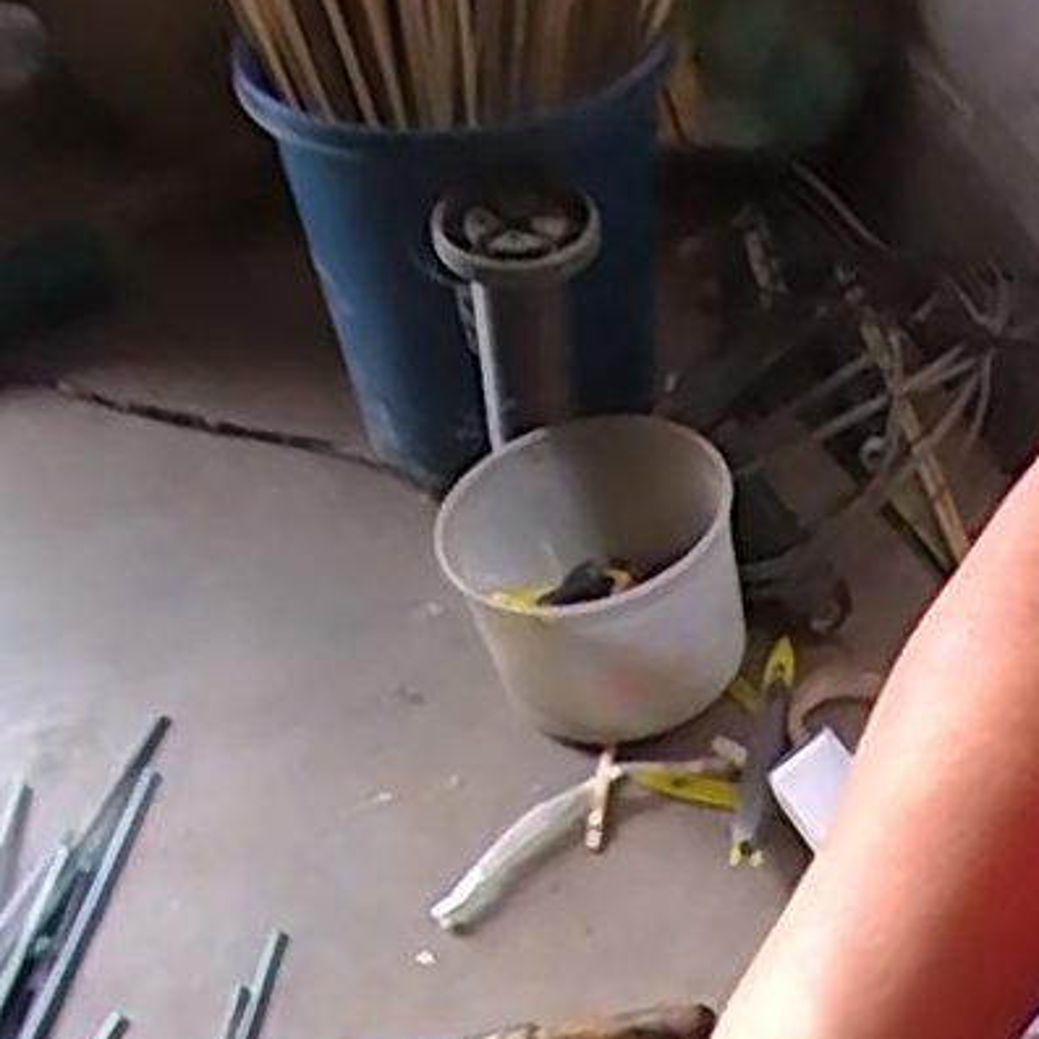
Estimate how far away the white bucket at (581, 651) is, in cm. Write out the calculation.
Endpoints: (590, 416), (590, 746)
Physical span ~ 18.6 cm
Span in pixels = 746 - 416 = 330 px
Focal length ~ 1630 px
Distance = focal length * physical span / span in pixels = 1630 * 18.6 / 330 = 91.9 cm
